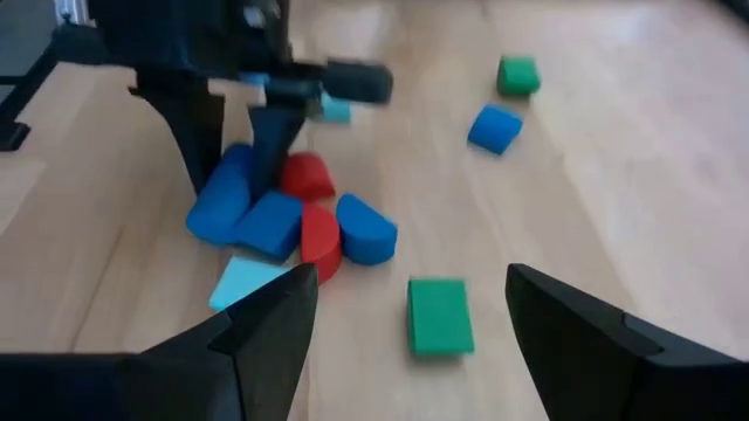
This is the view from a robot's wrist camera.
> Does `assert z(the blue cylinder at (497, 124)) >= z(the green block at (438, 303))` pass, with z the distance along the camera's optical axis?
yes
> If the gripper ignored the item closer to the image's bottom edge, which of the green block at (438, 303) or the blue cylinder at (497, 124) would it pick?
the blue cylinder
